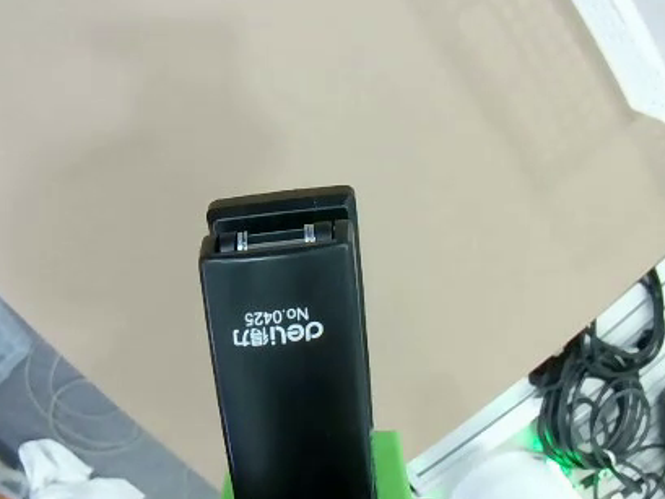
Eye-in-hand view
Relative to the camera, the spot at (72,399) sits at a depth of 1.33 meters.
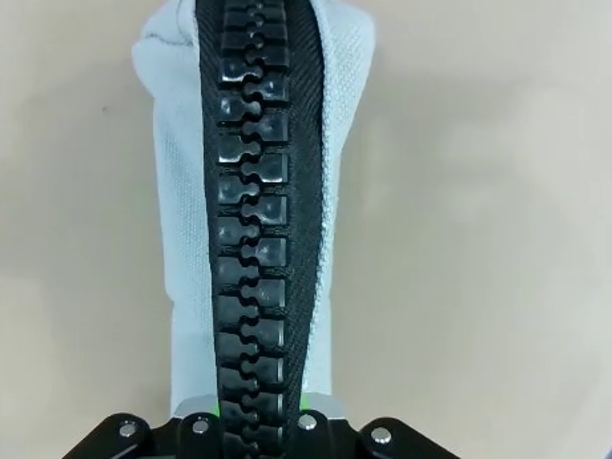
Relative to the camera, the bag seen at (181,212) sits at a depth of 0.12 meters.
